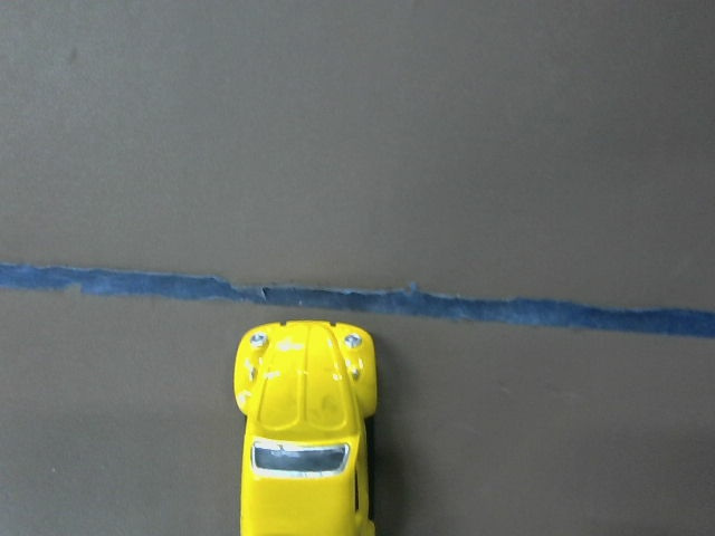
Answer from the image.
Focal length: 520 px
Q1. What's the camera's distance to the spot at (x=705, y=114)? Report lengths in cm.
A1. Around 18.3 cm

Q2. What's the camera's distance to the spot at (x=282, y=420)? Report lengths in cm.
A2. Around 16.3 cm

Q3. What's the camera's distance to the spot at (x=127, y=187)? Report lengths in cm.
A3. Around 18.8 cm

Q4. What's the camera's distance to the spot at (x=468, y=80)? Report lengths in cm.
A4. Around 18.4 cm

Q5. What's the camera's distance to the spot at (x=80, y=77)? Report lengths in cm.
A5. Around 18.6 cm

Q6. What's the camera's distance to the spot at (x=588, y=142)? Report lengths in cm.
A6. Around 18.4 cm

